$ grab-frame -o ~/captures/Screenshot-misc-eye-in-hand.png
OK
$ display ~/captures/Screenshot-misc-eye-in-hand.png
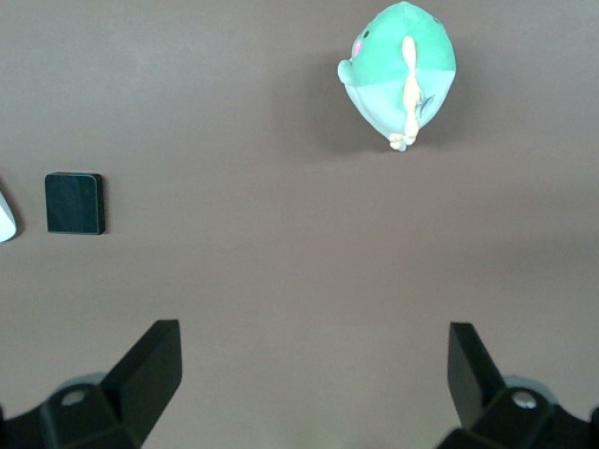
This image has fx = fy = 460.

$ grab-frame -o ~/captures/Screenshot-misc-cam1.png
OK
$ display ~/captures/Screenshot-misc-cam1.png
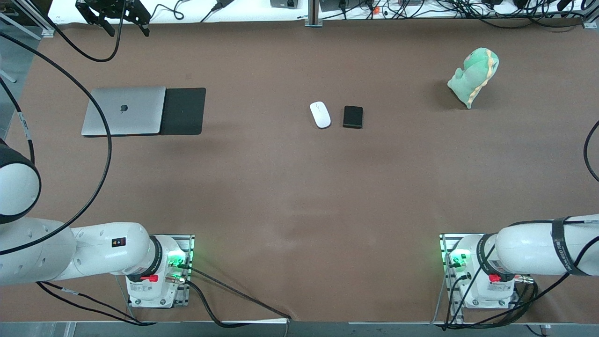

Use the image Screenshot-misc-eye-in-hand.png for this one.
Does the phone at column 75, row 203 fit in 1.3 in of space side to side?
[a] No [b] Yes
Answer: a
